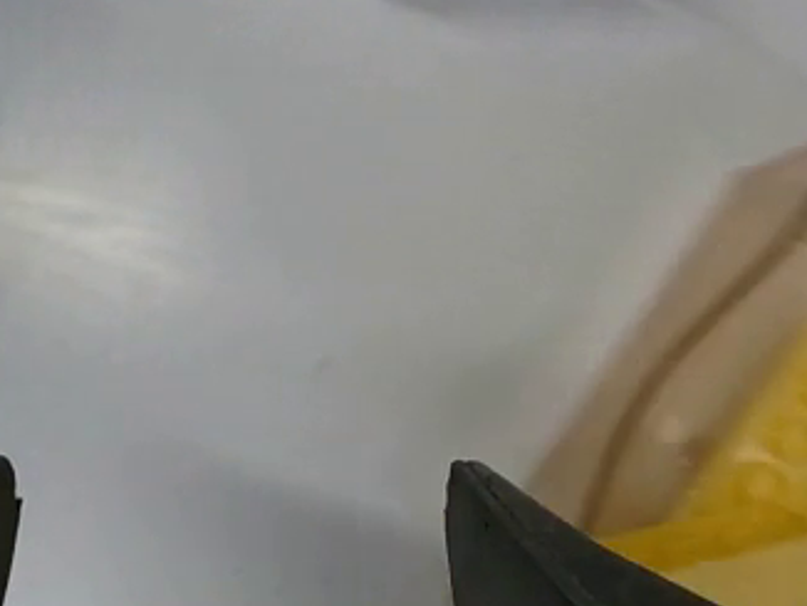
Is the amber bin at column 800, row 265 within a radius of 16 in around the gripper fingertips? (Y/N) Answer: Y
